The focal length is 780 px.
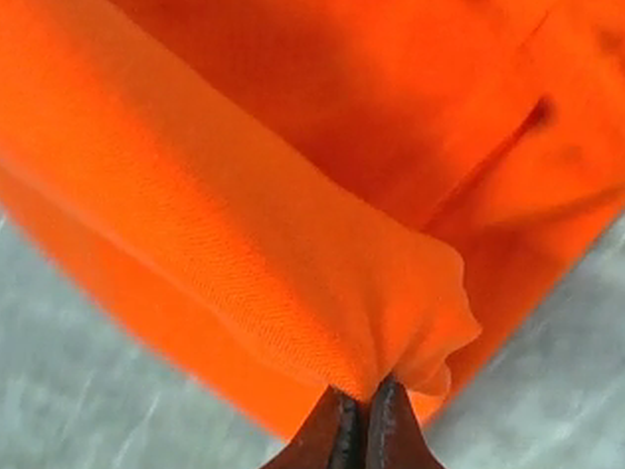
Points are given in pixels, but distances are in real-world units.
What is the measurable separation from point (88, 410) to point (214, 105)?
0.23 m

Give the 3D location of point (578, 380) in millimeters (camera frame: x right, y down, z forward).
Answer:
(94, 52, 264)

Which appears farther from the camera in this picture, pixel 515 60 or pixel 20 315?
pixel 20 315

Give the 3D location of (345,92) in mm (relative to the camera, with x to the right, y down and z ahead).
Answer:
(12, -48, 269)

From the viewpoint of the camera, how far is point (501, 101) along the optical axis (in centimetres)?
24.6

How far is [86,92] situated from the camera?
156 mm

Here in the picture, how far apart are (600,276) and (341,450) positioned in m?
0.18

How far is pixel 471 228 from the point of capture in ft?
0.85

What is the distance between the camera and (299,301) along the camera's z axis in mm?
143

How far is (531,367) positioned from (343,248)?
0.14 m

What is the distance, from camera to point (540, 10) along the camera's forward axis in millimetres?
230

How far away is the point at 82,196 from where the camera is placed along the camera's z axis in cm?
15.6

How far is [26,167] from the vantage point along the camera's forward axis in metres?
0.16

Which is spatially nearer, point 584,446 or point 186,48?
point 584,446

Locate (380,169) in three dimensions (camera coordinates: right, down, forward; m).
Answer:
(0.023, -0.022, 0.264)

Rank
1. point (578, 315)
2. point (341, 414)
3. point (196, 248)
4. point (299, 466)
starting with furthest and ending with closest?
point (578, 315) > point (196, 248) > point (341, 414) > point (299, 466)

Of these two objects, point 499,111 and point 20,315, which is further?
point 20,315

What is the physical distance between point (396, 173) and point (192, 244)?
127mm

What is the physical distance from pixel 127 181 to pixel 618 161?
14.6cm

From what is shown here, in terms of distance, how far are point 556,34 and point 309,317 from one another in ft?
0.44

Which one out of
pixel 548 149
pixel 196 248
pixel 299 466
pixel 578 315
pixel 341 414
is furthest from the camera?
pixel 578 315

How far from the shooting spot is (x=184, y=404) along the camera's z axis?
33.1 centimetres

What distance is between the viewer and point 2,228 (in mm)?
354
